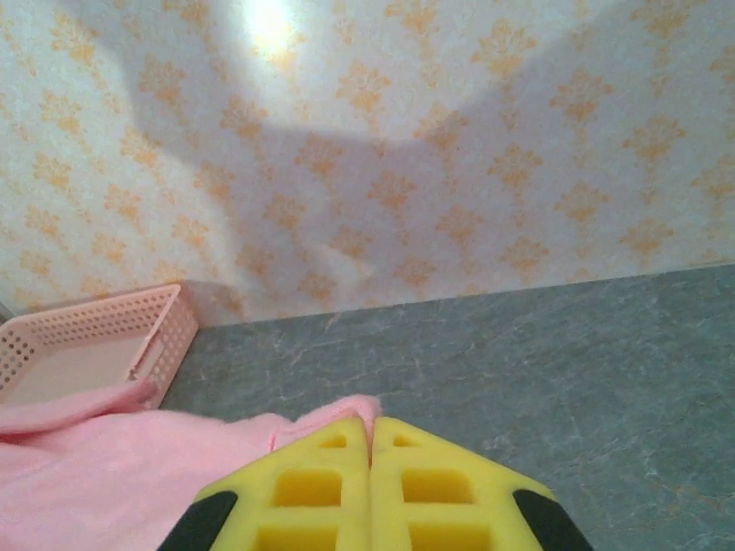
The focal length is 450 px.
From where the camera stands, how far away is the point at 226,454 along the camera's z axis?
0.223m

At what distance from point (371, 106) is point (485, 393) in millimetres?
328

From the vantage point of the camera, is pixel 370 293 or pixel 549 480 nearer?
pixel 549 480

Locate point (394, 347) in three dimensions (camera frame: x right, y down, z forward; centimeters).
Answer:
(2.8, 9.4, 55.8)

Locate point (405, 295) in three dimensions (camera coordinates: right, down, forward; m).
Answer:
(0.047, 0.033, 0.622)

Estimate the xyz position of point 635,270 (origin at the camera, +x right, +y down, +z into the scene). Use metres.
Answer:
(0.323, -0.002, 0.546)

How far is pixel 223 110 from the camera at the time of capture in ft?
1.651

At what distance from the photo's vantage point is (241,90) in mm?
486

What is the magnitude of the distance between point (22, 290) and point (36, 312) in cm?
4.7

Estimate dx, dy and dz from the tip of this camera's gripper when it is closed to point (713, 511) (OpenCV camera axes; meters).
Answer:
(0.256, 0.145, 0.241)

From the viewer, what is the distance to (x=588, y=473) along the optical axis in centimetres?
38.0

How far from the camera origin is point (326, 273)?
62.8 cm

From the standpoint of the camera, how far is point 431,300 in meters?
0.608

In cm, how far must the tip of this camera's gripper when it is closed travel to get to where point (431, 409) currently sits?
40.1

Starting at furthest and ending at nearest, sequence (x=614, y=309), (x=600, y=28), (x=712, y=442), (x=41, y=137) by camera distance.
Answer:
(x=41, y=137) → (x=614, y=309) → (x=600, y=28) → (x=712, y=442)

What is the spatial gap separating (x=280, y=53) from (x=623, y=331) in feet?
1.530

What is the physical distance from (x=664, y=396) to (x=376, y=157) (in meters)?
0.378

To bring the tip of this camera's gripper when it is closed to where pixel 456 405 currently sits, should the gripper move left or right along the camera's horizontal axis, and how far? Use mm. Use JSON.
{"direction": "right", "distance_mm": 88}

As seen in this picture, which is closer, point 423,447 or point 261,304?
point 423,447

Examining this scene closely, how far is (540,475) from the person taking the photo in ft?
1.277

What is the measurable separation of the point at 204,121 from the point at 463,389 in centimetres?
41.8

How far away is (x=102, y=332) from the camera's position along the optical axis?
0.726m

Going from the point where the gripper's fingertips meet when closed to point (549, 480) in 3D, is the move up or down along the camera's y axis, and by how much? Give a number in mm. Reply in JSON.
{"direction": "down", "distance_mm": 145}

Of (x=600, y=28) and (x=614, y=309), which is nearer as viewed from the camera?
(x=600, y=28)

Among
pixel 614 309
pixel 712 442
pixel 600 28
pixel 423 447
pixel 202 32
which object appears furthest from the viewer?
pixel 614 309

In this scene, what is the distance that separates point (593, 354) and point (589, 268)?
136 mm

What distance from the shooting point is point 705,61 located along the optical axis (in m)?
0.418
